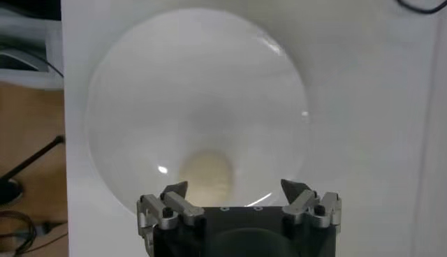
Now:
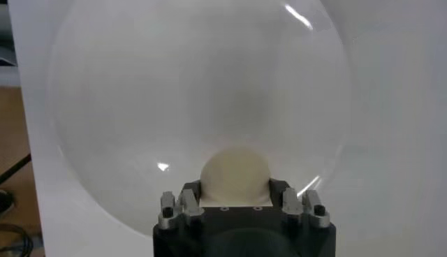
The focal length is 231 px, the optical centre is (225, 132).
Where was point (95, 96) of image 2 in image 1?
[118, 115]
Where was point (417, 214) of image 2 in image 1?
[365, 225]
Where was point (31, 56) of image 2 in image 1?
[74, 83]
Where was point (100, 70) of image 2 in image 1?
[123, 96]
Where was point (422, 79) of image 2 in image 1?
[372, 117]
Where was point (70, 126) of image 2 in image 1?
[98, 136]
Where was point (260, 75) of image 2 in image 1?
[242, 106]
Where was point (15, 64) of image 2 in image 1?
[42, 70]
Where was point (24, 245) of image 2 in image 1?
[29, 233]
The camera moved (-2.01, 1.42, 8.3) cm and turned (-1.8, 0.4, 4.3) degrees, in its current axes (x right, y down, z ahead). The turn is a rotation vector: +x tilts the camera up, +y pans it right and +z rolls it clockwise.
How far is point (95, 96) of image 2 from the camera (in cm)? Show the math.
Match in image 1: (118, 115)
Lens distortion: small
Without the rotation = (118, 115) rotated by (1.8, -0.4, -4.3) degrees = (115, 116)
Shift in x = 115 - 95 = 20 px
Pixels from centre = 115 - 225 = -110 px
Depth = (focal length * move right - pixels from centre * move ahead) / shift = (231 * (-2.01) - (-110) * 8.3) / 20 = (-464.31 - (-913)) / 20 = 448.69 / 20 = 22.4 cm
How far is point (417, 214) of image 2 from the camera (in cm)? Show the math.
Match in image 1: (365, 225)
Lens distortion: small
Without the rotation = (365, 225) rotated by (1.8, -0.4, -4.3) degrees = (367, 206)
Shift in x = 367 - 417 = -50 px
Pixels from centre = 367 - 225 = 142 px
Depth = (focal length * move right - pixels from centre * move ahead) / shift = (231 * (-2.01) - 142 * 8.3) / (-50) = (-464.31 - 1178.6) / (-50) = -1642.91 / (-50) = 32.9 cm
